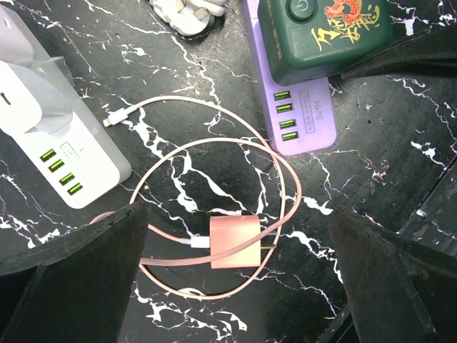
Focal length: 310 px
**Does a rightward nudge carry the dark green adapter at (320, 32) away from the centre or toward the centre of the image?**
Away from the centre

**A robot reported the purple power strip at (305, 135) as the less distant object compared with the dark green adapter at (320, 32). Was that report accurate?**
No

**If the frame stays fixed, which way must the picture move to put the purple power strip at (305, 135) in the centre, left or right?**
Left

